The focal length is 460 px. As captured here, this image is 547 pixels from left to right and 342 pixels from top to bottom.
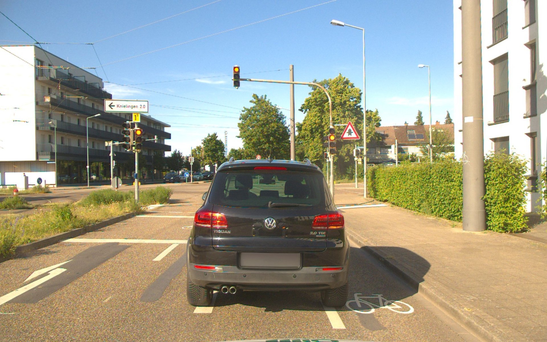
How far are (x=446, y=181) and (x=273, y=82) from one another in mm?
8962

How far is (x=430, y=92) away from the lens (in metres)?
31.6

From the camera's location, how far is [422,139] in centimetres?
7201

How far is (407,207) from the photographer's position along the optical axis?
17.4 m

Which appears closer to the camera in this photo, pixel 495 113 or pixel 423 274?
pixel 423 274

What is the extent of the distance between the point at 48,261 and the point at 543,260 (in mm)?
7999

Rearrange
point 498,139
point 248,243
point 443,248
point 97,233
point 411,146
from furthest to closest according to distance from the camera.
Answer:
point 411,146
point 498,139
point 97,233
point 443,248
point 248,243

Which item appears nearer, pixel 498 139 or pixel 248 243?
pixel 248 243

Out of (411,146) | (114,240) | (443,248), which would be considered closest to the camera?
(443,248)

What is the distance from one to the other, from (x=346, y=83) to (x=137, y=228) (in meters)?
42.4

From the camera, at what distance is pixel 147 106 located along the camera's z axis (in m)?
19.3

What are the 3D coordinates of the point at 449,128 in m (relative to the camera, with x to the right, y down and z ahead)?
(27.65, -6.07, 74.31)

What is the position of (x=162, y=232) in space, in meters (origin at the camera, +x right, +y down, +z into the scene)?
(-2.89, 1.54, 11.54)

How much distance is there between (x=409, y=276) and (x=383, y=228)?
502 cm

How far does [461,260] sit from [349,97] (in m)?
43.4

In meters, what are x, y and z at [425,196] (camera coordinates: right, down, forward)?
(4.79, 0.87, 14.94)

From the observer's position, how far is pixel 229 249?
4.60m

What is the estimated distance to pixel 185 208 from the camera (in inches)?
749

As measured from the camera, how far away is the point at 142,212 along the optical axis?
1644 centimetres

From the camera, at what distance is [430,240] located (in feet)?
31.1

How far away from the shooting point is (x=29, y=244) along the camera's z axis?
347 inches

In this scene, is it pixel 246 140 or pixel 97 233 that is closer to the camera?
pixel 97 233

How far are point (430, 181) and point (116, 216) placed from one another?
387 inches
